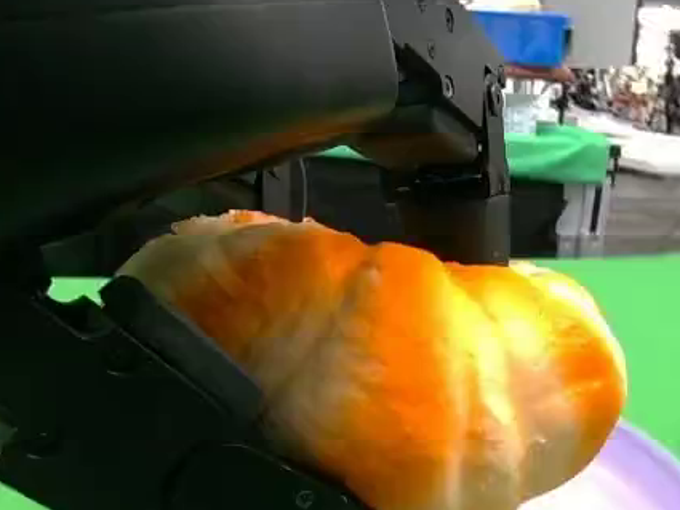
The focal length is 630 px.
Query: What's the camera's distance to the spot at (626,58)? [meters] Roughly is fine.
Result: About 1.09 meters from the camera.
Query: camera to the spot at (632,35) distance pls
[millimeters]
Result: About 1077 millimeters.
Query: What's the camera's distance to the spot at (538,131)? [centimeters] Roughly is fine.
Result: 88 centimeters from the camera.
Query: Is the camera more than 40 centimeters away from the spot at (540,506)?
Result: no
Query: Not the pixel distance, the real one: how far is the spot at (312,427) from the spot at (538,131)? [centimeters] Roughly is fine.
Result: That's roughly 86 centimeters.
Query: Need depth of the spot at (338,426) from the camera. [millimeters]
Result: It's about 98 millimeters away.
